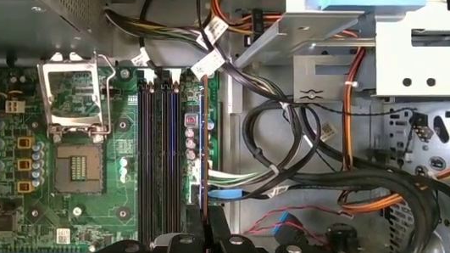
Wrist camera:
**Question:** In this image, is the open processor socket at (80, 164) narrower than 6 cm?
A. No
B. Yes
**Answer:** B.

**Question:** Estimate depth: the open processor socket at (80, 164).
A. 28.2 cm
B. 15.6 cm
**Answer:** A.

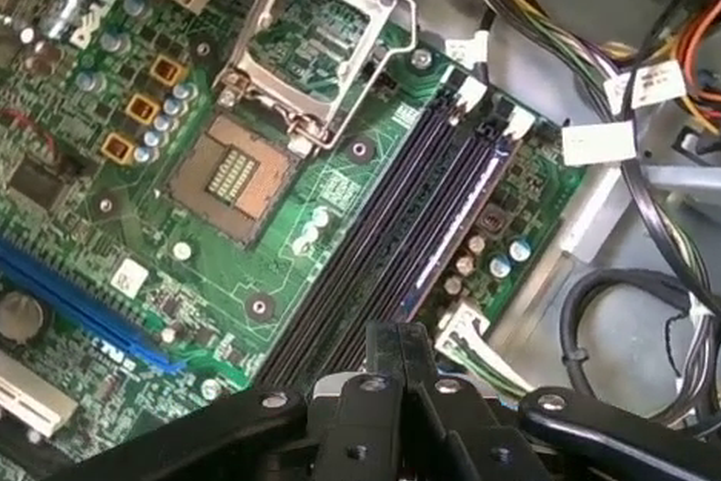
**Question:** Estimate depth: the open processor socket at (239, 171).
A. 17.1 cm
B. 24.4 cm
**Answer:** B.

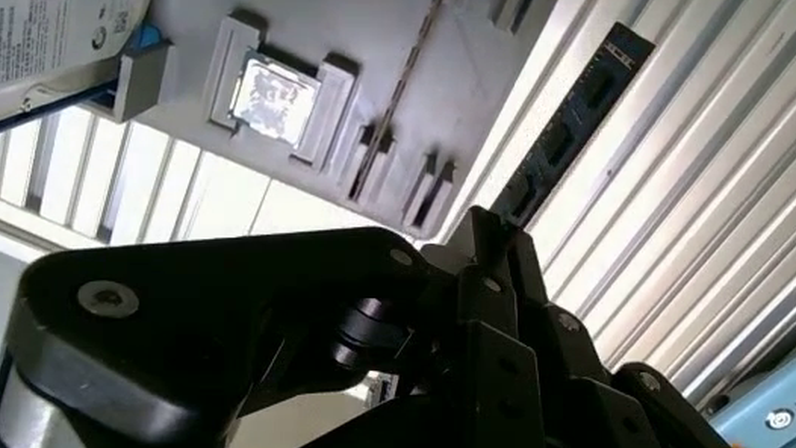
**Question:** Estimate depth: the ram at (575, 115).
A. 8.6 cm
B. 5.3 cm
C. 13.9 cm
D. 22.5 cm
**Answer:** C.

